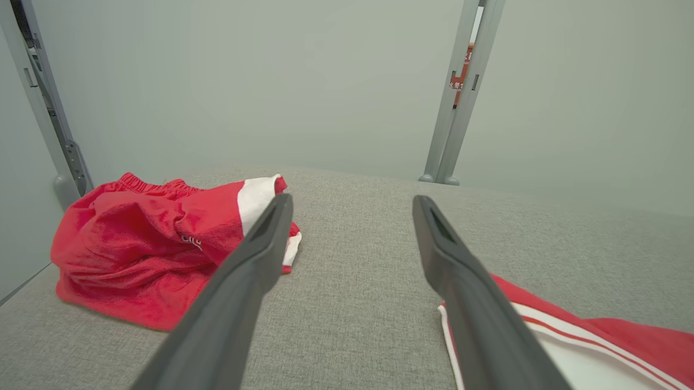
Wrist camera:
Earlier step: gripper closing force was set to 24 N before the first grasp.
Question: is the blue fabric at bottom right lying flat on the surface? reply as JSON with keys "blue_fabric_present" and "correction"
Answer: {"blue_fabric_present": false, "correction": "the fabric at bottom right is red and white, not blue"}

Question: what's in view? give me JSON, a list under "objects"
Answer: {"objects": ["crumpled red and white cloth item", "red and white fabric piece", "grey textured surface", "pale panels", "metal frame posts", "two dark gripper fingers"]}

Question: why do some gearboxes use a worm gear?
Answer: A worm gear gives a large speed reduction in a compact space and often resists being driven backwards.

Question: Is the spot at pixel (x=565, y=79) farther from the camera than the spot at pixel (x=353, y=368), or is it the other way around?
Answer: spot at pixel (x=565, y=79)

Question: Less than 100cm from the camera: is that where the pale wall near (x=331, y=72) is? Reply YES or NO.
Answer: YES

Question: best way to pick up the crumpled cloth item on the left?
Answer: Pinch a raised fold, lift gently

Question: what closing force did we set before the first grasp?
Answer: 24 N

